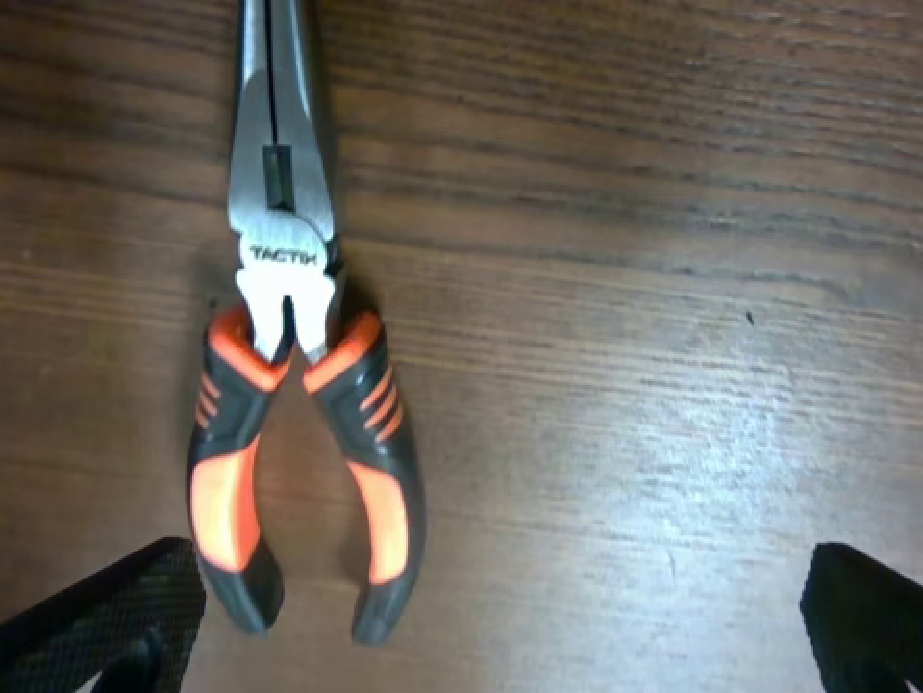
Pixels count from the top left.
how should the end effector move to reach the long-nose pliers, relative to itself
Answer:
3.8 cm left, then 5.7 cm up, then 3.9 cm forward
